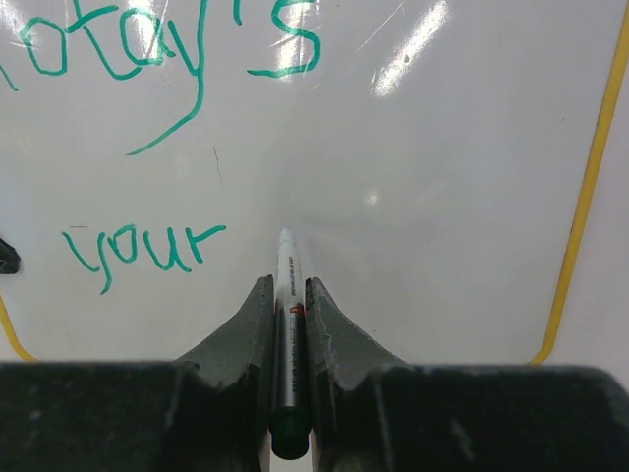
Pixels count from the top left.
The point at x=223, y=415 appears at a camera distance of 5 cm.
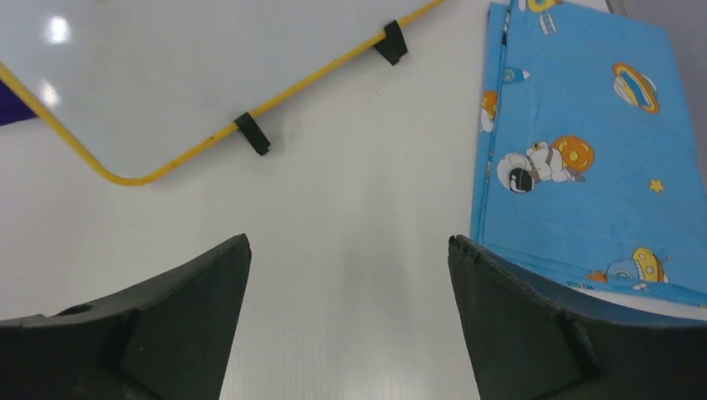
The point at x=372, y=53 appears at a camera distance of 34 cm.
